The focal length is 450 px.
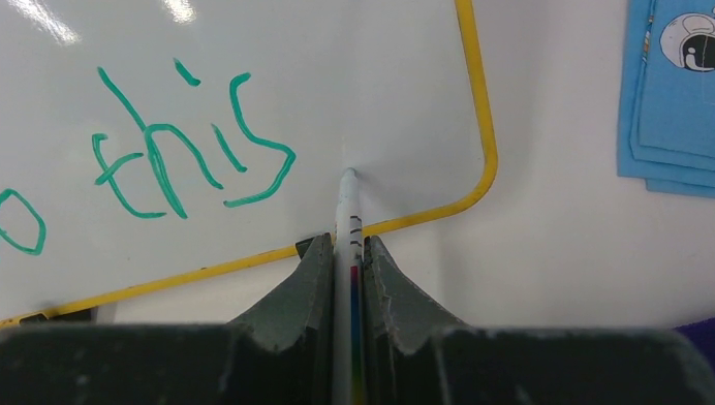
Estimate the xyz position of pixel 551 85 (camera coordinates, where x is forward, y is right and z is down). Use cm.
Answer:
(25.3, 11.1, -6.7)

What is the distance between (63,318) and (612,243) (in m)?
0.30

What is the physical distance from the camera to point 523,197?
23.5 centimetres

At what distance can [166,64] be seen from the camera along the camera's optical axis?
0.579ft

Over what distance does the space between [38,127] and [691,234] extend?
30.2cm

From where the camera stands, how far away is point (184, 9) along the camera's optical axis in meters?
0.17

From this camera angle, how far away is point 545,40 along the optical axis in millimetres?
264

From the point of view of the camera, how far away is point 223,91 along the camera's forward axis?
0.18 metres

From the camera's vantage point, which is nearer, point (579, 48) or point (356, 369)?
point (356, 369)

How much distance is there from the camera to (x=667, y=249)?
8.32 inches

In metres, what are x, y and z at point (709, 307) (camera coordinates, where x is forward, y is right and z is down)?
(0.200, 0.158, 0.047)

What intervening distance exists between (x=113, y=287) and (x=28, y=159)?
7.8 centimetres

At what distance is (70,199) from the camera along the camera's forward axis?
0.686ft

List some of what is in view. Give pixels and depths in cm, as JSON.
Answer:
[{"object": "white marker", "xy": [347, 215], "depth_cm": 16.2}]

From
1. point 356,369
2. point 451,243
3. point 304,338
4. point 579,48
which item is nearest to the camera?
point 304,338

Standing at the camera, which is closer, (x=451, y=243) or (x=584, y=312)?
(x=584, y=312)

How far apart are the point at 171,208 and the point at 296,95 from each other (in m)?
0.08

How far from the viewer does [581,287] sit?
214 millimetres
